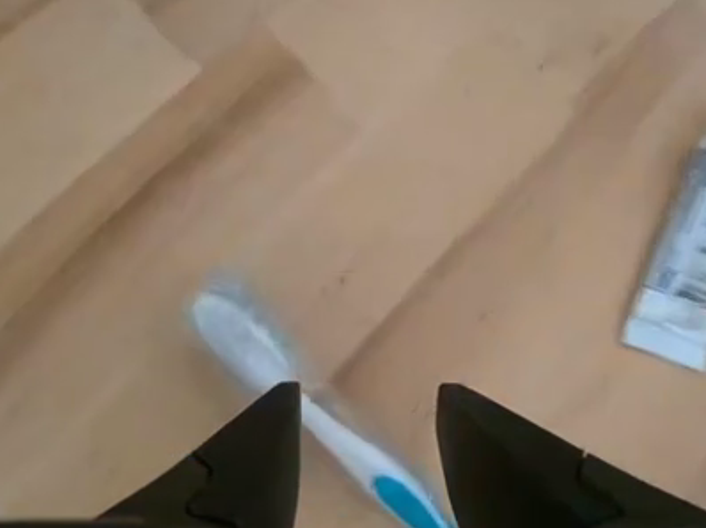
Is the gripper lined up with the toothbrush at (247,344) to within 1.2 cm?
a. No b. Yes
a
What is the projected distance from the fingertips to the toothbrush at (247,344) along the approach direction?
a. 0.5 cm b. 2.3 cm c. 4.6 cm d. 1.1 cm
c
